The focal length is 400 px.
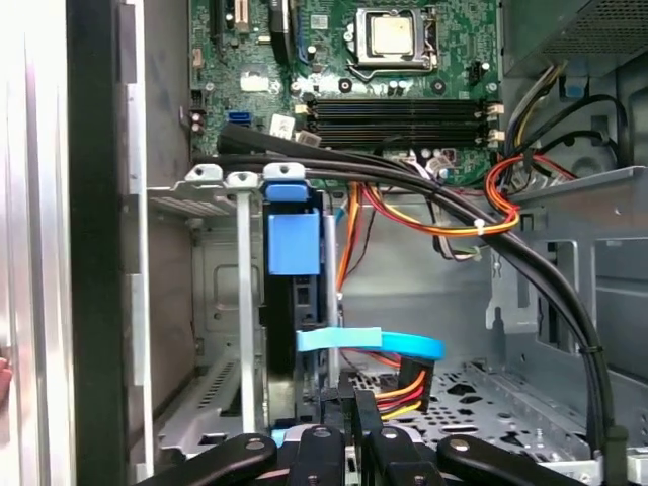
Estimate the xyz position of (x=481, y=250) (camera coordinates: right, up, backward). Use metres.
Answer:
(0.125, -0.002, -0.319)

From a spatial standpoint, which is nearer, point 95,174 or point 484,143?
point 95,174

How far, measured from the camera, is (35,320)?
0.319m

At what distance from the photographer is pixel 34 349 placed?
0.317 m

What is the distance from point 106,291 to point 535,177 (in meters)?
0.308

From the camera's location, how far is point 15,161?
1.044ft

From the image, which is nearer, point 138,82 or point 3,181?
point 138,82

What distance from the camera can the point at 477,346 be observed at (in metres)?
0.336

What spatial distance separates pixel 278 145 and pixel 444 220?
120 millimetres

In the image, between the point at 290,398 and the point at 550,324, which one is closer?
the point at 290,398

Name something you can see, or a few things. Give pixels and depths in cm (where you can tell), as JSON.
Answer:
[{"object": "power plug", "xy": [401, 389], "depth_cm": 18.9}, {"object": "disk", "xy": [295, 340], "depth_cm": 17.6}, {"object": "light-blue data cable", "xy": [371, 340]}]

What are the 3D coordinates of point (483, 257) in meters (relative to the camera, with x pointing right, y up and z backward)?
(0.135, -0.008, -0.339)

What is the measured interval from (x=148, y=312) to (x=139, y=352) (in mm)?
16

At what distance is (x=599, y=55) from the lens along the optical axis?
299mm

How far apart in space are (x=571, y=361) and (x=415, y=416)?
0.334 feet

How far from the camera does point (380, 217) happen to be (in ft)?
1.092

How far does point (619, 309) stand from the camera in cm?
26.2

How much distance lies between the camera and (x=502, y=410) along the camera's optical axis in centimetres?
24.7
